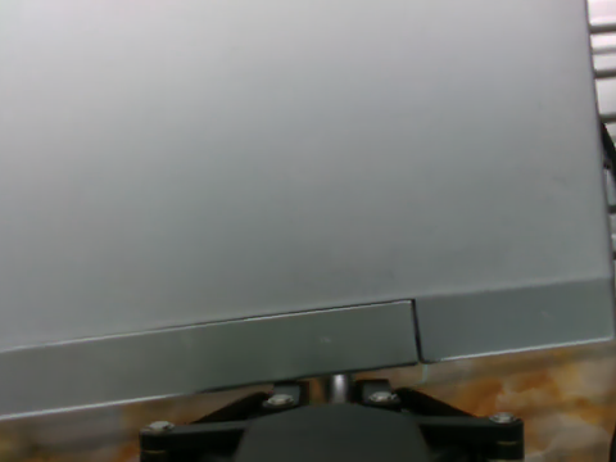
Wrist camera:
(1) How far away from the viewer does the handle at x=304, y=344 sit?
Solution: The handle at x=304, y=344 sits about 20.9 cm away.
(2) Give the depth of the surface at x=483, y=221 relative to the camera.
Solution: Close to 21.4 cm.
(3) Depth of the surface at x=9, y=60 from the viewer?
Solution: 20.4 cm or so.
